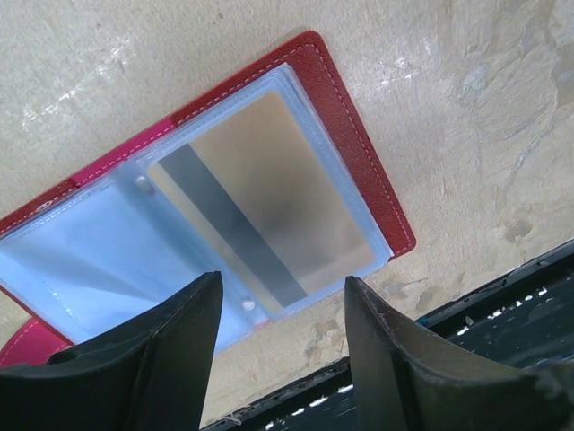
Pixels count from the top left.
Width of the tan-gold card @ (275, 206) please. [centimetres] Answer in JSON. Answer: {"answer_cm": 5.6}
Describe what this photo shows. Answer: Two dark gripper fingers reach in from the bottom edge, over a worn, pale, beige surface. Between and beyond them lies an open reddish-brown, stitched holder with a pale blue inside and a tan card with a dark stripe under a clear cover. A dark strip with white marks runs along the lower right.
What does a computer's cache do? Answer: It keeps recently or often used data close at hand so that it can be fetched faster.
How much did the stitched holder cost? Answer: The photo doesn't show its price, so I can't tell.
